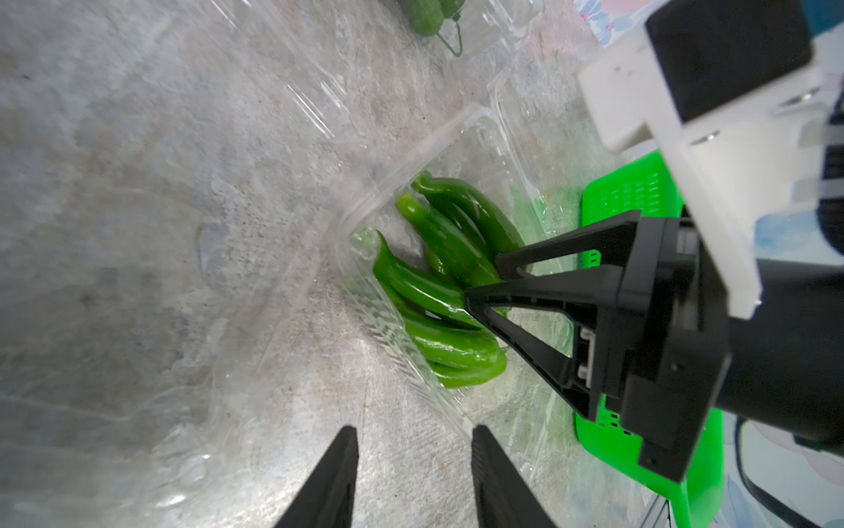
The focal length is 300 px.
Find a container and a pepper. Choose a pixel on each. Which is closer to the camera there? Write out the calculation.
Container: pixel (467, 151), depth ≈ 24.0 cm
Pepper: pixel (470, 266), depth ≈ 18.3 cm
Comparison: 18.3 < 24.0
Answer: pepper
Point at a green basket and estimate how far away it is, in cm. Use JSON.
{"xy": [640, 188], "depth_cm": 31.1}
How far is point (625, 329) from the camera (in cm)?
10.6
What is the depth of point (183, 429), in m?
0.115
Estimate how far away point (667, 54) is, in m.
0.081
